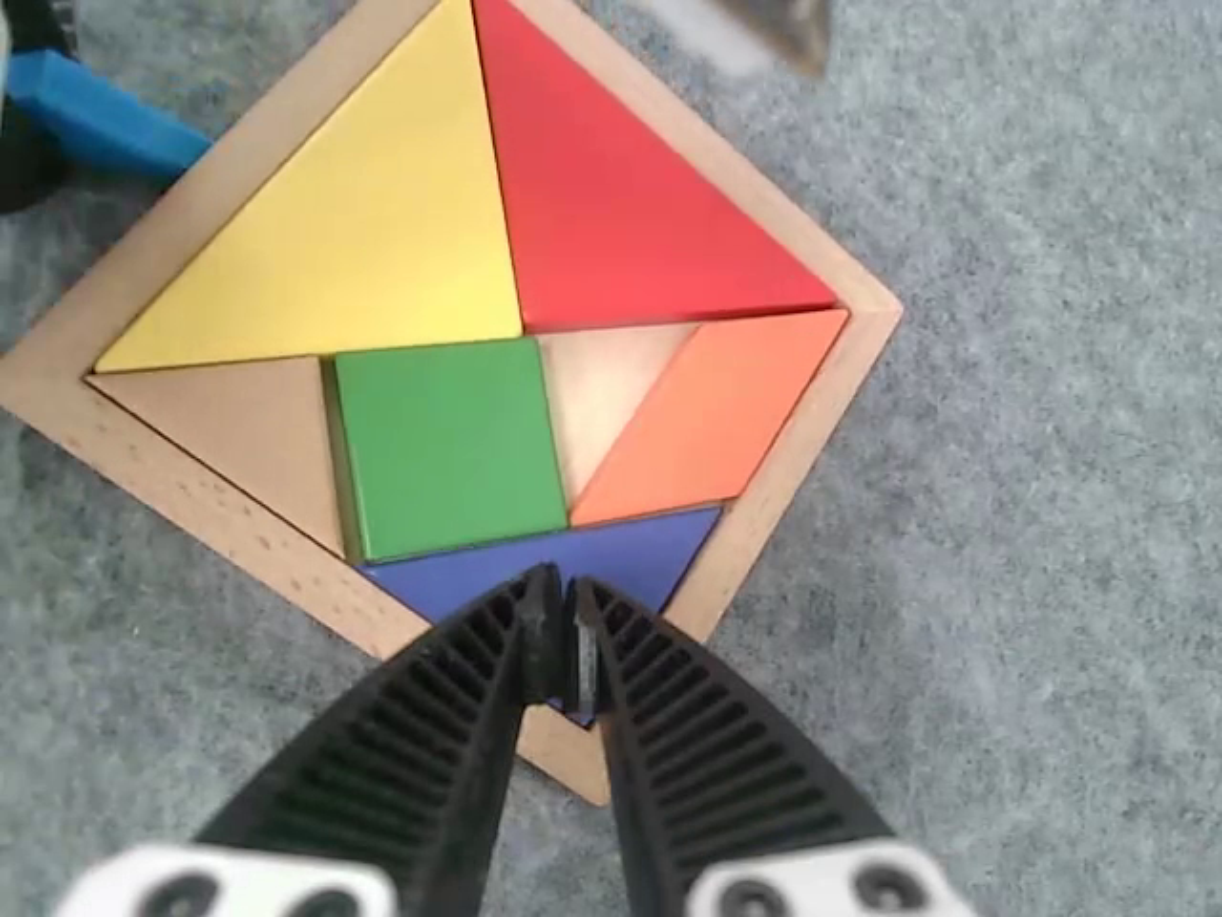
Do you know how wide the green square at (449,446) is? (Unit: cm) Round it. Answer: 4 cm
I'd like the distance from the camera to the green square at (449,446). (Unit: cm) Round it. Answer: 15 cm
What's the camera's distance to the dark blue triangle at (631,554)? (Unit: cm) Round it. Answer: 16 cm
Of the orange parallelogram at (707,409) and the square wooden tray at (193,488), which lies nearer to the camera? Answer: the square wooden tray
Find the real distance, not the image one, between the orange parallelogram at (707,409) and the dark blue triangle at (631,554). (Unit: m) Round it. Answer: 0.03 m
